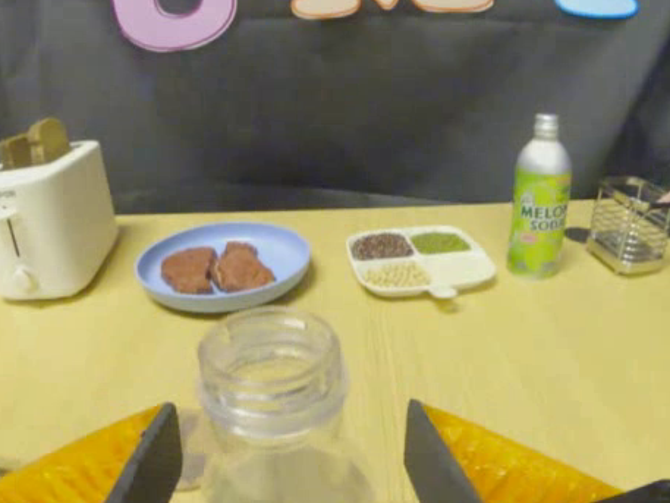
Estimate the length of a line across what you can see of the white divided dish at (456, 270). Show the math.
True span ≈ 16.2 cm
Edge pixels: (351, 261), (491, 261)
Span in the image = 491 − 351 = 140 px
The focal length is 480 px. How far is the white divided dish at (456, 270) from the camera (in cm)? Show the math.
Depth = focal length × true span ÷ span in the image = 480 × 16.2 ÷ 140 = 55.5 cm
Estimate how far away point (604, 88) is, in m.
0.724
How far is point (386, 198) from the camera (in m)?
0.892
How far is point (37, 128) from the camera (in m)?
0.528
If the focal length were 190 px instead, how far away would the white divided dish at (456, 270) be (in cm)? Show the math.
Depth = focal length × true span ÷ span in the image = 190 × 16.2 ÷ 140 = 22.0 cm
